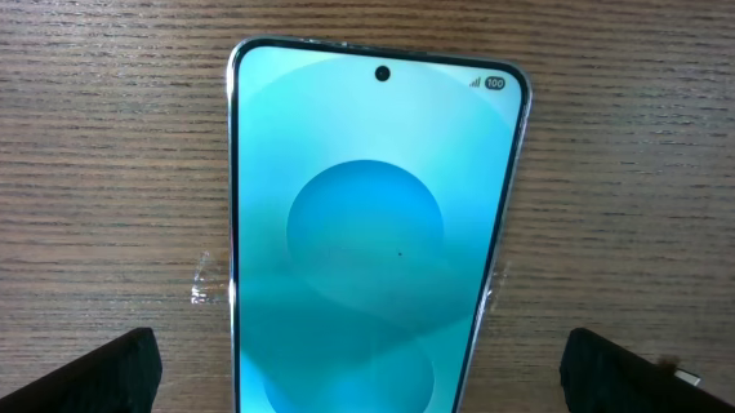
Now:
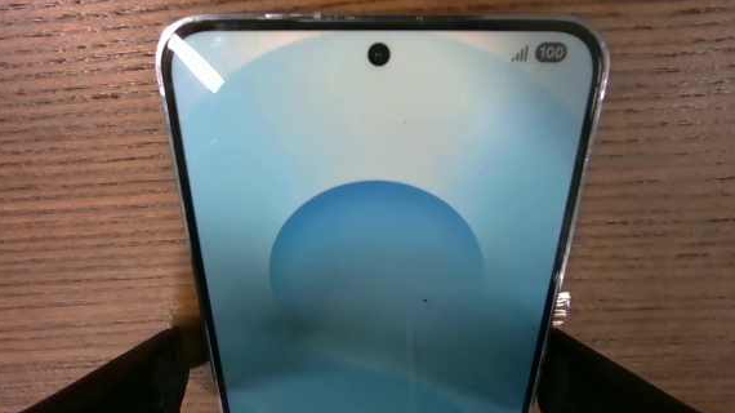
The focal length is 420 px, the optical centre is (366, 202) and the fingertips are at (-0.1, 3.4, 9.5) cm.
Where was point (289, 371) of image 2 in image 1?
[291, 307]
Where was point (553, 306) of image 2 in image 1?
[492, 268]
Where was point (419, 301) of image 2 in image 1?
[395, 254]
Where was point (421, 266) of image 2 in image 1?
[399, 227]
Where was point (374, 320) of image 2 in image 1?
[361, 268]
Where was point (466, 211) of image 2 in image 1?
[433, 188]
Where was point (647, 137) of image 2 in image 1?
[561, 149]
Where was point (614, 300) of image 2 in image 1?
[538, 270]
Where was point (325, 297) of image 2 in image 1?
[326, 246]
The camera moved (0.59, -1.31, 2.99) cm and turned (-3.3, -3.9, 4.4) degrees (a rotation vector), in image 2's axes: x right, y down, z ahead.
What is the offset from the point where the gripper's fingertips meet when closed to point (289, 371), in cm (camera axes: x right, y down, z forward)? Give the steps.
Same point in image 1: (291, 307)
Lens distortion: small
With the camera's turn undone = (291, 307) rotated by (3.3, 3.9, -4.4) degrees = (328, 285)
Shift in y = 285 - 371 = -86 px
Pixels from centre = 285 - 202 = 83 px
Depth = (focal length * move down - pixels from centre * move ahead) / shift = (420 * (-1.31) - 83 * 2.99) / (-86) = (-550.2 - 248.17) / (-86) = -798.37 / (-86) = 9.3 cm
Right of the camera = (x - centre x) * depth / focal length = (289 - 366) * 9.3 / 420 = -1.7 cm
Down from the camera = (y - centre y) * depth / focal length = (371 - 202) * 9.3 / 420 = 3.7 cm
Offset = (right, down, depth) - fingertips = (-1.7, 3.7, 9.3) - (-0.1, 3.4, 9.5) = (-1.6, 0.3, -0.2) cm
Between the fingers? yes
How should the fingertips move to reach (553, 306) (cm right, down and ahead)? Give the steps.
Same point in image 1: (492, 268)
Lens distortion: small
With the camera's turn undone = (492, 268) rotated by (3.3, 3.9, -4.4) degrees = (527, 234)
Shift in y = 234 - 306 = -72 px
Pixels from centre = 234 - 202 = 32 px
Depth = (focal length * move down - pixels from centre * move ahead) / shift = (420 * (-1.31) - 32 * 2.99) / (-72) = (-550.2 - 95.68) / (-72) = -645.88 / (-72) = 9.0 cm
Right of the camera = (x - centre x) * depth / focal length = (553 - 366) * 9.0 / 420 = 4.0 cm
Down from the camera = (y - centre y) * depth / focal length = (306 - 202) * 9.0 / 420 = 2.2 cm
Offset = (right, down, depth) - fingertips = (4.0, 2.2, 9.0) - (-0.1, 3.4, 9.5) = (4.1, -1.2, -0.5) cm
Between the fingers? maybe
